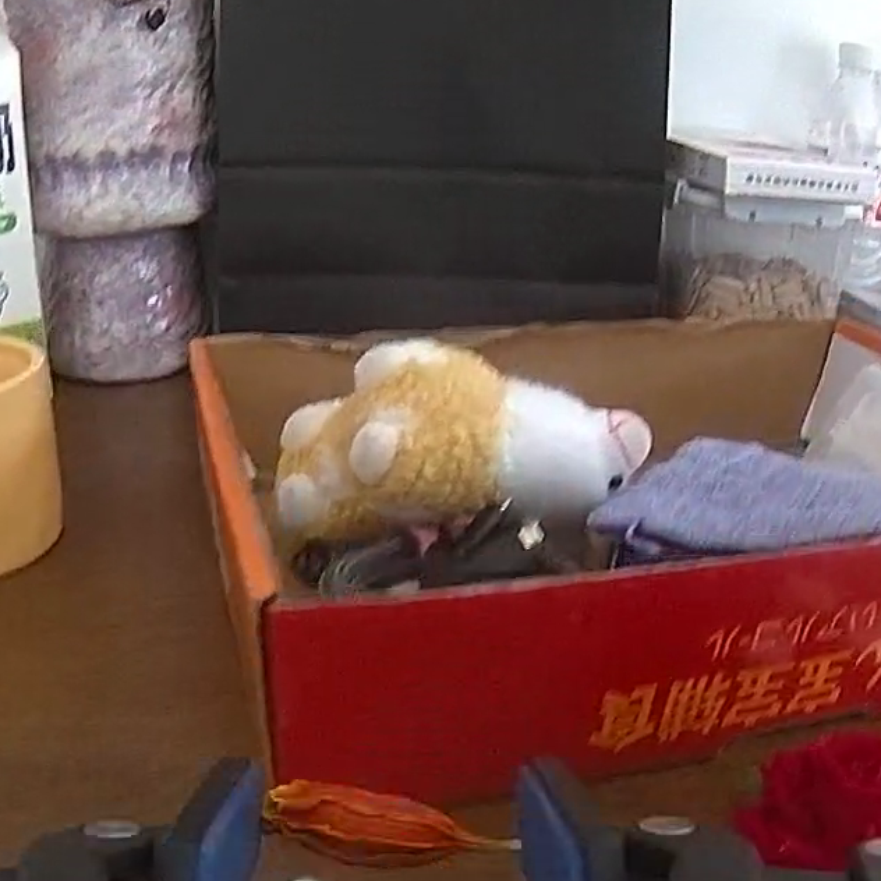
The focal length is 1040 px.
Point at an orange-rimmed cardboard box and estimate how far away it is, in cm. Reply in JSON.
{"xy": [425, 694], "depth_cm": 25.4}
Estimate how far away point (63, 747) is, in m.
0.30
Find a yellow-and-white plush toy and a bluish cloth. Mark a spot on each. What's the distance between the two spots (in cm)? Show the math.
Yellow-and-white plush toy: at (434, 437), depth ≈ 33.8 cm
Bluish cloth: at (719, 494), depth ≈ 36.6 cm
Difference in the image plane ≈ 10.7 cm
Depth difference = 36.6 - 33.8 = 2.8 cm
Straight-line distance = √(difference in the image plane² + depth difference²) = √(10.7² + 2.8²) = 11.1 cm
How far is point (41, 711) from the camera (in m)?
0.32
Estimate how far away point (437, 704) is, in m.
0.26
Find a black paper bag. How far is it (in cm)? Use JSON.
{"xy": [441, 16], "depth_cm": 52.5}
